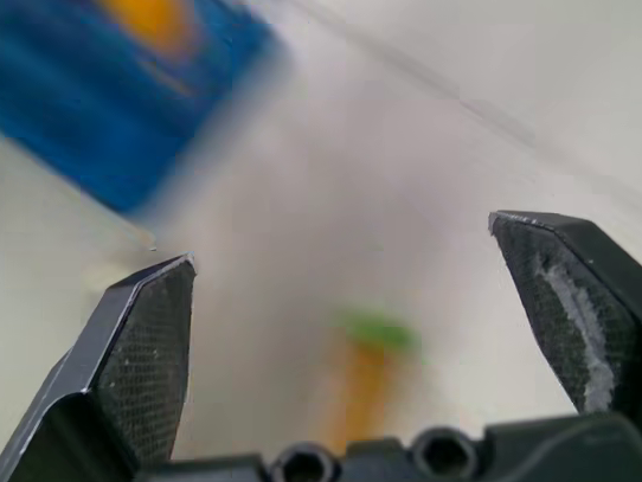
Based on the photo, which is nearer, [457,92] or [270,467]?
[270,467]

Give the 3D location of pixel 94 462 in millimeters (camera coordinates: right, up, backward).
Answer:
(-31, -30, -63)

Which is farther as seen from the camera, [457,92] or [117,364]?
[457,92]

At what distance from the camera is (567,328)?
0.078 meters

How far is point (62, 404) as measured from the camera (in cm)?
5.9

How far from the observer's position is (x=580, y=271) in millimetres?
72

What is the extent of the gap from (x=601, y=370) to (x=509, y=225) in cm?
3.5

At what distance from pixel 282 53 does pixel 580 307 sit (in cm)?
19.5

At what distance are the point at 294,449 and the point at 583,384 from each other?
0.154 ft

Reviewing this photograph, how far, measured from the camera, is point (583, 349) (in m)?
0.073

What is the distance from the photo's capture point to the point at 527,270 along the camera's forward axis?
91 millimetres

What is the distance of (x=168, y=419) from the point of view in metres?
0.081

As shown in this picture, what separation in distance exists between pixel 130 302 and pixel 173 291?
0.059 ft

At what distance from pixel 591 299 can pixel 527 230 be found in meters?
0.022

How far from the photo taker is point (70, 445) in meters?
0.060

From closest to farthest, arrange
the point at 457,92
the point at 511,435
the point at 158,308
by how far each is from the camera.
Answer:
the point at 511,435 < the point at 158,308 < the point at 457,92

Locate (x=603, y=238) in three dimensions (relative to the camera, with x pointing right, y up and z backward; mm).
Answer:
(45, 0, -77)

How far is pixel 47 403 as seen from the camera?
0.194 feet

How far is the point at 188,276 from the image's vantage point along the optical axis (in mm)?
102

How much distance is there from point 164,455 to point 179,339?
0.023 meters

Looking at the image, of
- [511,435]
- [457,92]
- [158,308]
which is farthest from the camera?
[457,92]

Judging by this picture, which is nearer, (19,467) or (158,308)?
(19,467)

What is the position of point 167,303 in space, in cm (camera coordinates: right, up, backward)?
(-2.9, -1.2, -8.8)
